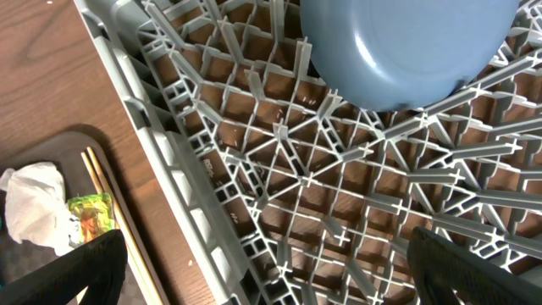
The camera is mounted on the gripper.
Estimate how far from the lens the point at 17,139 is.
Its depth is about 34.6 centimetres.
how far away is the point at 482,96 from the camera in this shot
Somewhere near 30.0 centimetres.
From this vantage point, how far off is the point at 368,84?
It's 23.7 centimetres away.
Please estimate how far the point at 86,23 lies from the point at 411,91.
I get 29.6 centimetres.
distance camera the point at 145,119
The point at 145,119 sits about 24.7 centimetres away.
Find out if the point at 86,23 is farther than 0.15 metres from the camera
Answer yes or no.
yes
